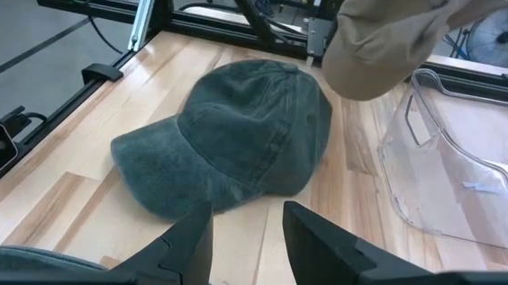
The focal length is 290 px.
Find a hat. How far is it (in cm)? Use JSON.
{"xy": [232, 151], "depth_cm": 28.8}
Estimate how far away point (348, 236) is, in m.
0.075
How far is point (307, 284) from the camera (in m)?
0.084
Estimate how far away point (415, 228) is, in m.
0.309
